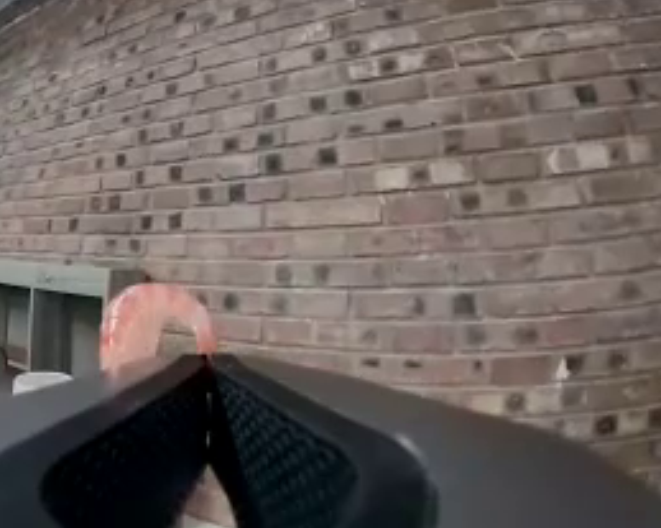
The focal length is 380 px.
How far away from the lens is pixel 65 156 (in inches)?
35.65

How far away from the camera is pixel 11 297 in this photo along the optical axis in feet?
2.97

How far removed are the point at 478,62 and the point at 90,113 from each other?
100.2 cm

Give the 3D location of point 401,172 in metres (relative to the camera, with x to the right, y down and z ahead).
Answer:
(0.139, -0.168, 0.734)

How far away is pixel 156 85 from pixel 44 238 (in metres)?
0.57

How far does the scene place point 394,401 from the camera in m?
0.10

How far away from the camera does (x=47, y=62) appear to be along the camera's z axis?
94.2 cm

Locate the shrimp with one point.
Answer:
(151, 325)

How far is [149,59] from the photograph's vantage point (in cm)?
85.1

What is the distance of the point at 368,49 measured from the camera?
2.435 feet

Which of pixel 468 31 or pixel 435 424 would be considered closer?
pixel 435 424

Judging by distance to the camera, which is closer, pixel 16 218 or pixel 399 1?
pixel 399 1

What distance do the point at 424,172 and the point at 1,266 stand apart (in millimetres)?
1032

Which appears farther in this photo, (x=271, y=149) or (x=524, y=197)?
(x=271, y=149)

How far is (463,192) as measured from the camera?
2.338 ft

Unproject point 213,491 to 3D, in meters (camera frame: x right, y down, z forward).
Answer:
(-0.224, 0.509, 0.799)

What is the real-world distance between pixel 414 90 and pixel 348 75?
14.0 cm

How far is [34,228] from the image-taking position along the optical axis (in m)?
0.93
